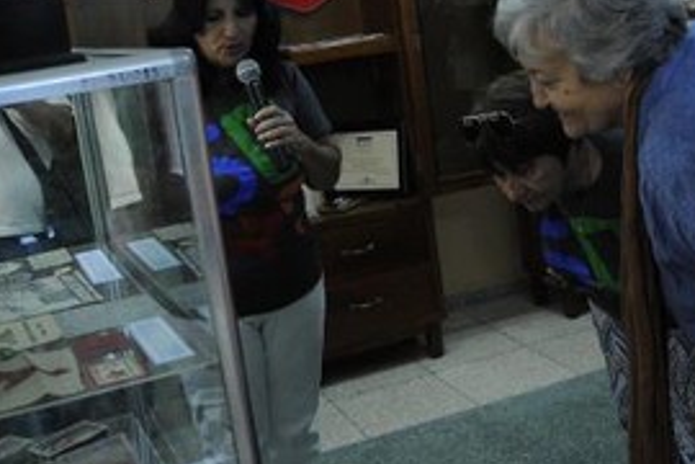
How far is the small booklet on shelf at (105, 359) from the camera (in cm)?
120.6
